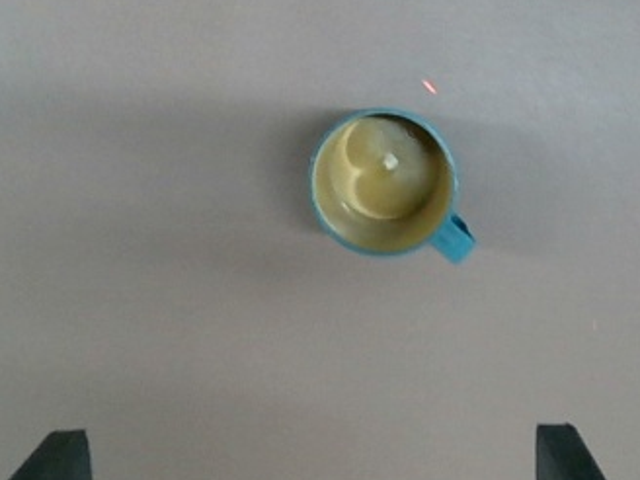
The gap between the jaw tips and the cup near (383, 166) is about 34.2 centimetres.
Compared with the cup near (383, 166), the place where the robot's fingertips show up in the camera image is lower.
